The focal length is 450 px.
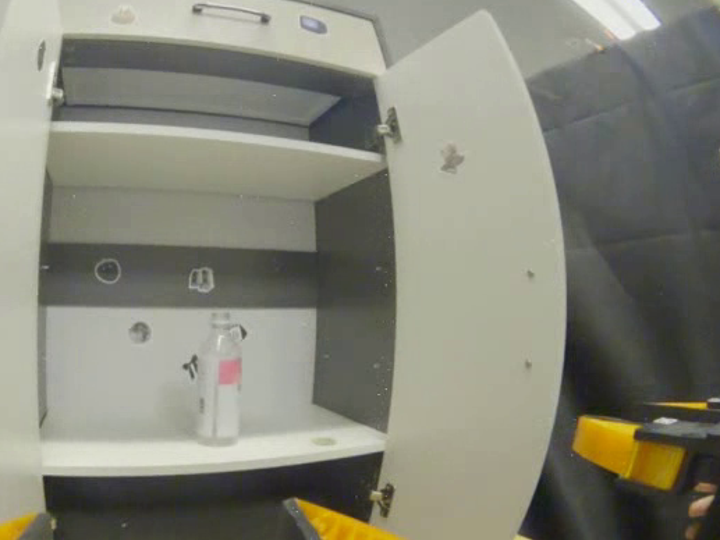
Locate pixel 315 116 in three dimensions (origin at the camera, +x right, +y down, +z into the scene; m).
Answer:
(-0.068, -0.355, 0.875)

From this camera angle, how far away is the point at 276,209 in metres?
0.873

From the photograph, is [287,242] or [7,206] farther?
[287,242]

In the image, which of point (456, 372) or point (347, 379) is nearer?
point (456, 372)

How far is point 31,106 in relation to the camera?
318 mm

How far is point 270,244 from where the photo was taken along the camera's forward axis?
0.859 meters

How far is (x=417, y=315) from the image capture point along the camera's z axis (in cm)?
63.6

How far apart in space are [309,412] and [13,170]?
0.682 meters

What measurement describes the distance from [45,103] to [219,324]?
406 millimetres

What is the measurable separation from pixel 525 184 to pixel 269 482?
73.3 centimetres

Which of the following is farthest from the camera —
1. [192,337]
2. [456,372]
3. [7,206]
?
[192,337]

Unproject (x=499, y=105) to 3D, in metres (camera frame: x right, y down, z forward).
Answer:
(0.194, -0.219, 0.505)

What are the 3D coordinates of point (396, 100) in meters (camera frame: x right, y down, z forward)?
(0.082, -0.299, 0.680)

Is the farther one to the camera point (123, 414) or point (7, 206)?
point (123, 414)

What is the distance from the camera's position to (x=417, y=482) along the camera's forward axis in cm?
56.7

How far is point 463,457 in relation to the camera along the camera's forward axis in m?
0.512

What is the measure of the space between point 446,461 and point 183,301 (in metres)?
0.544

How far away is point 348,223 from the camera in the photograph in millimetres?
810

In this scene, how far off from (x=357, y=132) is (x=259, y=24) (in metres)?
0.269

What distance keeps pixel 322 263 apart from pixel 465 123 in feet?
1.475

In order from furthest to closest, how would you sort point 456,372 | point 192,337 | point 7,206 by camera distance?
point 192,337 > point 456,372 > point 7,206

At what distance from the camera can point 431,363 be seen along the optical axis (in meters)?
0.599

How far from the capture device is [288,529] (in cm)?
14.4
